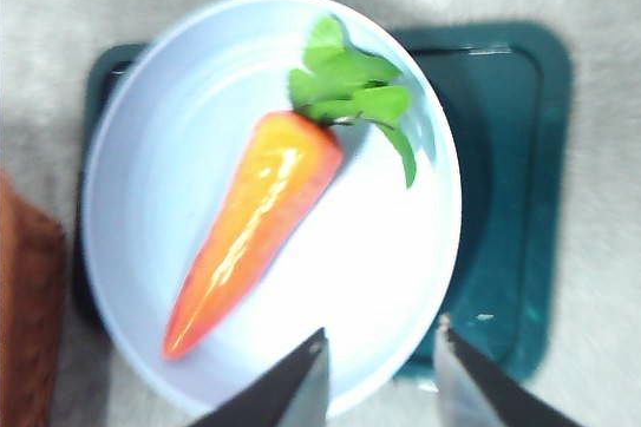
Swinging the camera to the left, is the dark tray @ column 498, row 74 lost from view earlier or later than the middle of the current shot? Earlier
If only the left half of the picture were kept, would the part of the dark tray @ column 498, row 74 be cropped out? Yes
